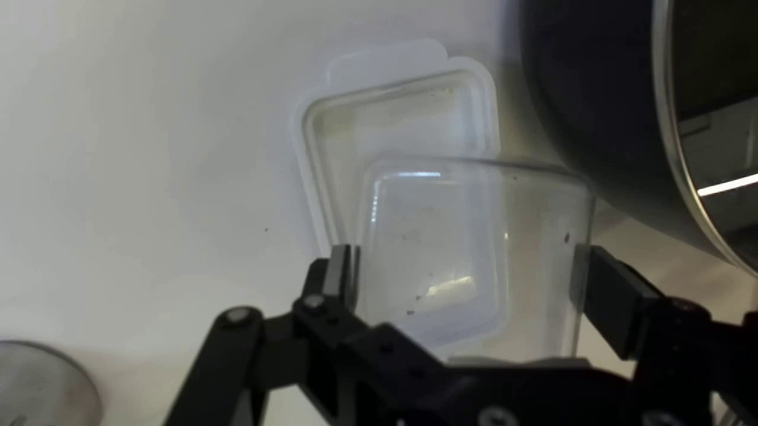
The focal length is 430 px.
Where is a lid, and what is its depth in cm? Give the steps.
Pixel: (404, 101)
Edges: (301, 174), (484, 67)
Apparent span = √((484 - 301)² + (174 - 67)²) = 212 px
True span ≈ 11.2 cm
Depth = focal length · true span / apparent span = 430 · 11.2 / 212 = 22.7 cm
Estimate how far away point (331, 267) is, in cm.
13.7
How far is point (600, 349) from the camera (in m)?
0.327
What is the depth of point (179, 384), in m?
0.267
